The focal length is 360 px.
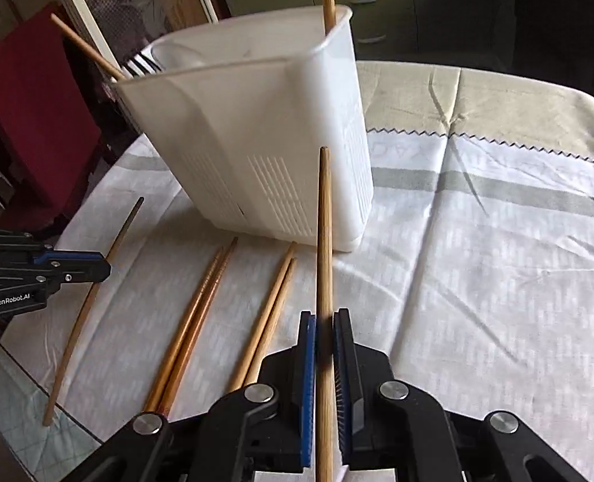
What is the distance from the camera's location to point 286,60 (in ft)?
0.429

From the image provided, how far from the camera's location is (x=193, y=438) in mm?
74

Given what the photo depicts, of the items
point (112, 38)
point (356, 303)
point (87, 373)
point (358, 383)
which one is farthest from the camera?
point (112, 38)

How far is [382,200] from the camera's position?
0.276 meters

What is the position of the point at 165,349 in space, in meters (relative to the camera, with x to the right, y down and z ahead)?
(-0.100, 0.082, 0.249)

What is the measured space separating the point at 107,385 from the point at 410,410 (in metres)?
0.259

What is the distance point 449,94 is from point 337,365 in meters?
0.340

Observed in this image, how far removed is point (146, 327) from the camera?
0.265m

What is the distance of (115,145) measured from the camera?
1.914m

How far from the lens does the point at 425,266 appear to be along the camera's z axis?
23.2 centimetres

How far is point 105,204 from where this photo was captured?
0.377 m

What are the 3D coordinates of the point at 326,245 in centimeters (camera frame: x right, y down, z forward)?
(1.2, 0.2, 13.9)

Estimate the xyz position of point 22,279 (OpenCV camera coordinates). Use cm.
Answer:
(-16.6, 2.3, 16.6)

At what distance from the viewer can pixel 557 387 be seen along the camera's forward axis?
0.159 m

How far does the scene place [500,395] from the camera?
170 millimetres

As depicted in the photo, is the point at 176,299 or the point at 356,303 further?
the point at 176,299

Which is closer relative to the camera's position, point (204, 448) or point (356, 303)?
point (204, 448)

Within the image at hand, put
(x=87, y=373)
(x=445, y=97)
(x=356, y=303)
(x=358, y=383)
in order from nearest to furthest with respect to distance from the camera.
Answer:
(x=358, y=383)
(x=356, y=303)
(x=87, y=373)
(x=445, y=97)

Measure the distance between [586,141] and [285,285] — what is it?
0.318 meters

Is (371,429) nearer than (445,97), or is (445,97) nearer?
(371,429)

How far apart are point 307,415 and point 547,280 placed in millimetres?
207

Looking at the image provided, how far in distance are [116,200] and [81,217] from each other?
0.189ft

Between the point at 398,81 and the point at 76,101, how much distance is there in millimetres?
1153
